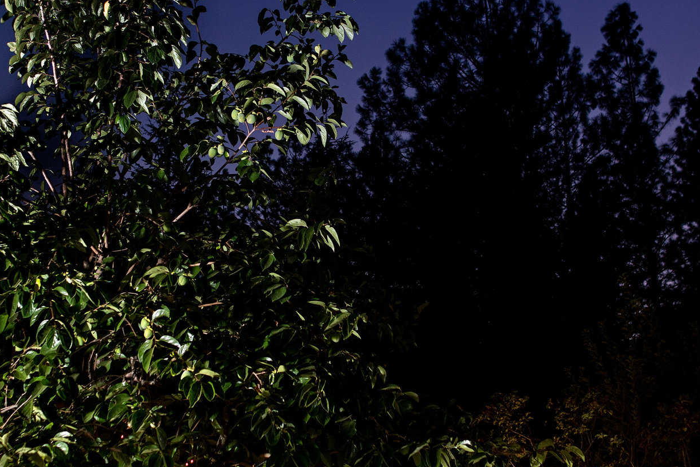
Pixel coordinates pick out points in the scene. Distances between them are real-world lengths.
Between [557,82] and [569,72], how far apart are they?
35 cm

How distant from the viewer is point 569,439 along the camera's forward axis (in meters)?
11.1

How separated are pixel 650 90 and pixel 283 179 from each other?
1496 cm

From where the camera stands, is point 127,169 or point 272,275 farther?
point 127,169

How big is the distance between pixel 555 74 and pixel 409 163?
3718mm

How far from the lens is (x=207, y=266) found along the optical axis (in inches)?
197

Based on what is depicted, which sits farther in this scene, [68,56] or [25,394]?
[68,56]

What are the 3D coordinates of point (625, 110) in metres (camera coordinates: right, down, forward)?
(5.66, -2.55, 20.18)

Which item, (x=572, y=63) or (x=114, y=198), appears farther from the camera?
(x=572, y=63)

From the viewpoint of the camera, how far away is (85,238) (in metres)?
5.39

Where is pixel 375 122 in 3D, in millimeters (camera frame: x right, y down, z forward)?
(522, -2315, 19881)

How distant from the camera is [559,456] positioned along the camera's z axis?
503 cm

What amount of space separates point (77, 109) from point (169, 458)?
2.59 m

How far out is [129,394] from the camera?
14.2ft

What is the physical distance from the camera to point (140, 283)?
486 cm

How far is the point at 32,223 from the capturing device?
200 inches

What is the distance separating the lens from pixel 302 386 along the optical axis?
172 inches

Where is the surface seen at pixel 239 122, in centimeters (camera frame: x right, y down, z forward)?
(-63, -63, 537)

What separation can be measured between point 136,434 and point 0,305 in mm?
1033

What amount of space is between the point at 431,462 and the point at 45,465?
1.73 m

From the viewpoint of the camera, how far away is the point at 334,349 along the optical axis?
5154mm

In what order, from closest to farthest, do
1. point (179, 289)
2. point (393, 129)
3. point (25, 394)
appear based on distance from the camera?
point (25, 394) → point (179, 289) → point (393, 129)

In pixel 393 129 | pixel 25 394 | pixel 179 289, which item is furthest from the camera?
pixel 393 129
